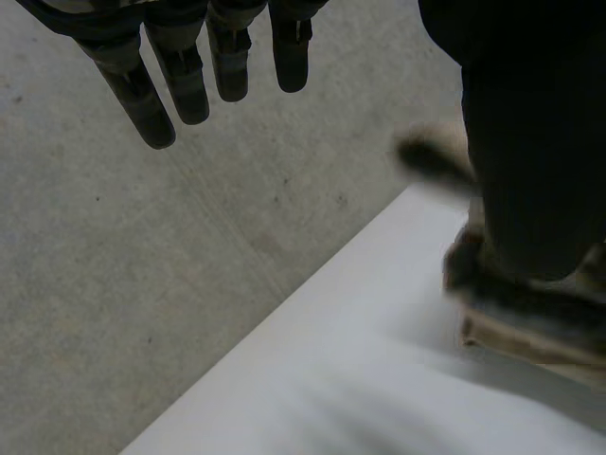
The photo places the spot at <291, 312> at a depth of 0.612 meters.
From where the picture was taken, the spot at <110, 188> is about 0.565 meters away.
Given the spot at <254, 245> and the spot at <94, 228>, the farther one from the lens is the spot at <254, 245>.
